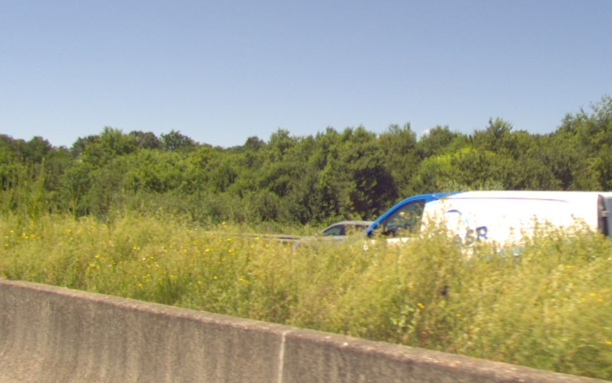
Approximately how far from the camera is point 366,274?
5812mm

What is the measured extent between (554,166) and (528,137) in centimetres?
2629

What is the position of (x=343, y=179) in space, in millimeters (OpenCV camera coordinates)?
(4577, -1318, 78643)

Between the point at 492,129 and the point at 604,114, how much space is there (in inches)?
743

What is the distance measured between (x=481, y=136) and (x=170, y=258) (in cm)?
7339

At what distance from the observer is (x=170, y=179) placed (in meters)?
81.7

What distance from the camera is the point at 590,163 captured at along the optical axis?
5106 cm

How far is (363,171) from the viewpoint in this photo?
77264 mm

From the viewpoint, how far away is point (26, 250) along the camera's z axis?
7832mm

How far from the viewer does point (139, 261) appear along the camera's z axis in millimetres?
6912

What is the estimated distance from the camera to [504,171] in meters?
45.2

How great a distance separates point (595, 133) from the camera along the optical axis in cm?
5676

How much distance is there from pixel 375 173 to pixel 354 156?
304cm

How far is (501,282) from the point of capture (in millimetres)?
4062

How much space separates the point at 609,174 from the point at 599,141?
19.8 ft

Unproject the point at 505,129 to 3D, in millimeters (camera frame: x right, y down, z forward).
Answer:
(22406, -6756, 74896)

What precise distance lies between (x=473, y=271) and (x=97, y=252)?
4.17m

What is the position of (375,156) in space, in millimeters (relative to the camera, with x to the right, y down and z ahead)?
(8063, -3848, 77298)
